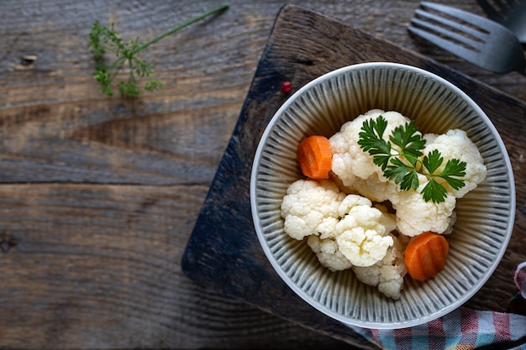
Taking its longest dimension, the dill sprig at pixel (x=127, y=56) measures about 11.1 centimeters.
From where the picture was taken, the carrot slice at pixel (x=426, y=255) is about 48.4 centimeters away.
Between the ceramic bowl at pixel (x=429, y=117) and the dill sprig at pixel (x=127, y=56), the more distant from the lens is the dill sprig.
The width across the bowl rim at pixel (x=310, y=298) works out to 15.4 centimeters.
